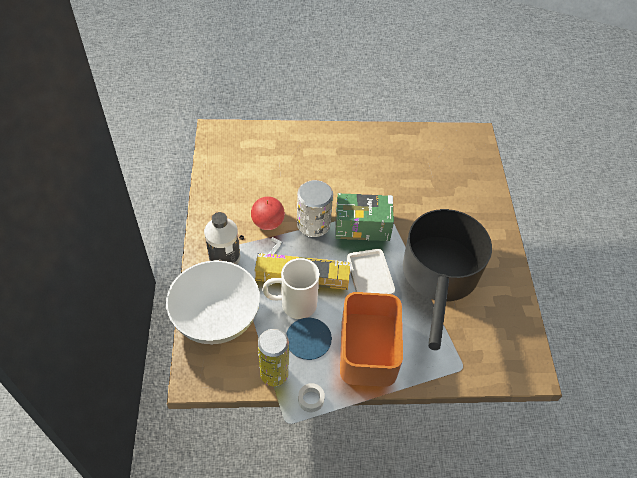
* **the bowl at 213,302 depth from viewpoint:** 1.32 m.
* **camera range to the bottle at 222,239:** 1.29 m.
* **farther object (the mug at 296,298 | pixel 414,86):** Pixel 414,86.
* **pixel 208,337 depth value:** 1.26 m.
* **depth to pixel 237,184:** 1.50 m.
